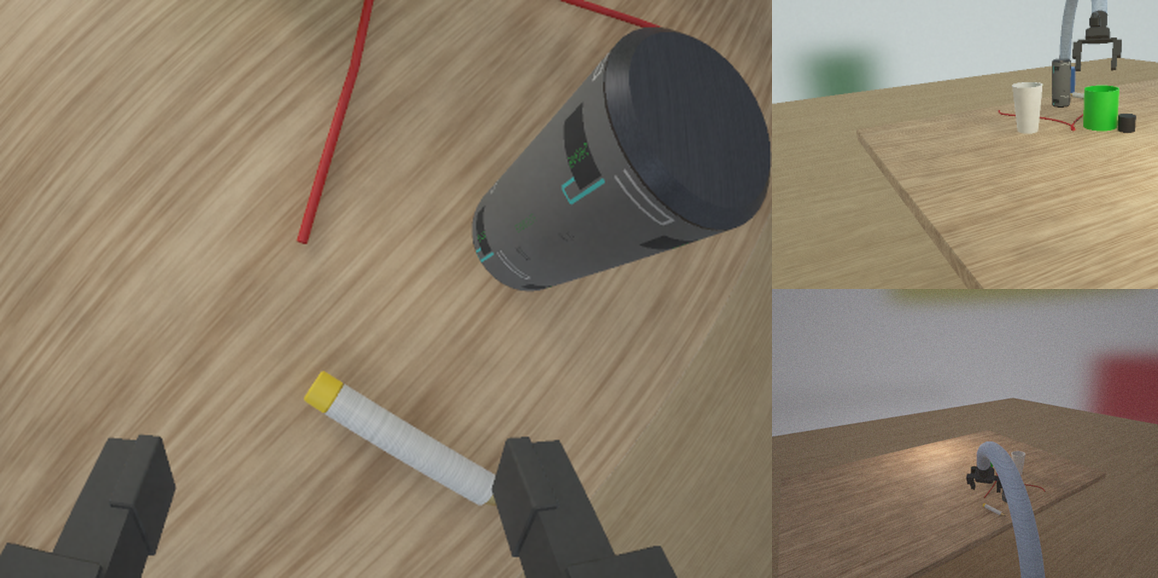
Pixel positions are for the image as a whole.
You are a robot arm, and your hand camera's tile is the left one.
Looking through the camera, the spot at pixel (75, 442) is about 20 cm away.
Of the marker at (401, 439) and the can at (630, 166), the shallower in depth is the can.
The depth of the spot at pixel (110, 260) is 21 cm.
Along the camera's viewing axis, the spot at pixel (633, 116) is 9 cm out.
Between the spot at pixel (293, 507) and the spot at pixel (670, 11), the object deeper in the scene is the spot at pixel (670, 11).
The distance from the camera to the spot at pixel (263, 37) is 23 cm.
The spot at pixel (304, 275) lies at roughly 22 cm from the camera.
